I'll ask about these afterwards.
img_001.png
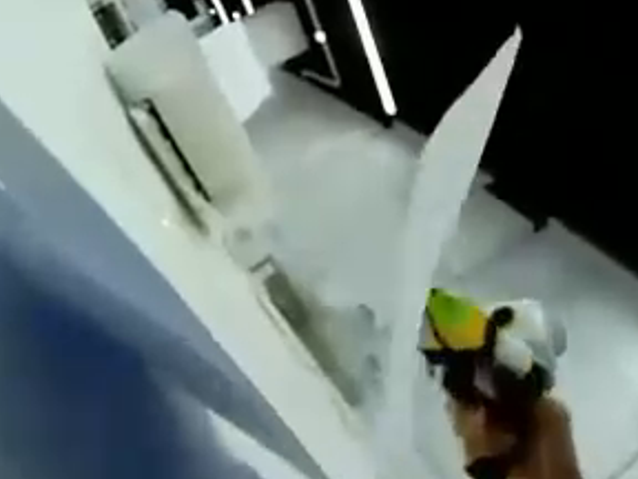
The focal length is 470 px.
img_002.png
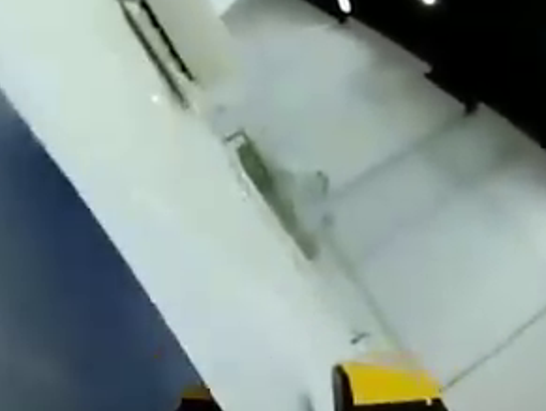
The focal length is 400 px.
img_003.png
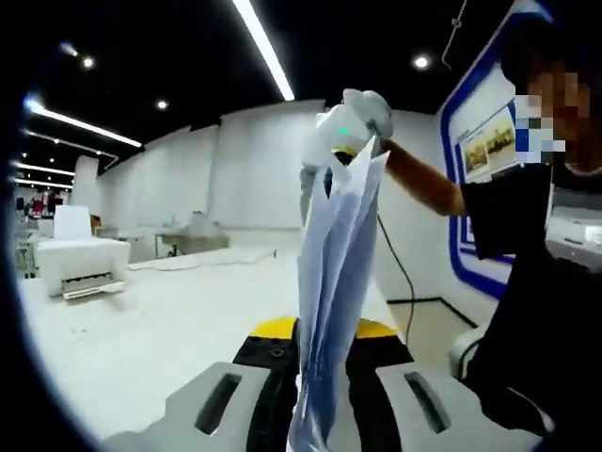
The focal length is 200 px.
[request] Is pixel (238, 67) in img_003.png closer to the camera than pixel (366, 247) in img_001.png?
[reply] yes
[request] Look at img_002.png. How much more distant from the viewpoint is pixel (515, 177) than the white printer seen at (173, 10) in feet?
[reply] 6.2ft
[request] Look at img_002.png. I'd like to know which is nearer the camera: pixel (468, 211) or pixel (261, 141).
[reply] pixel (468, 211)
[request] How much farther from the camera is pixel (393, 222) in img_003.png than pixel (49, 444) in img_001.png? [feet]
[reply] 6.8ft
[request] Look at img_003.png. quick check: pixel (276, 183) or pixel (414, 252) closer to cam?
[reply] pixel (414, 252)
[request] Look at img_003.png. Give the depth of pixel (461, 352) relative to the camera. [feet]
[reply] 1.1ft
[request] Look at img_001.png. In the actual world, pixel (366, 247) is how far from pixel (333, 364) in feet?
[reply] 4.4ft
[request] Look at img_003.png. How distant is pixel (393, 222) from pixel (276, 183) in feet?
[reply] 5.0ft
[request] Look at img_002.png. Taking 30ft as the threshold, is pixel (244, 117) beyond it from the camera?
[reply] no
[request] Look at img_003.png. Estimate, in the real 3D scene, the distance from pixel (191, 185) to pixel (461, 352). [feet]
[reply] 11.3ft
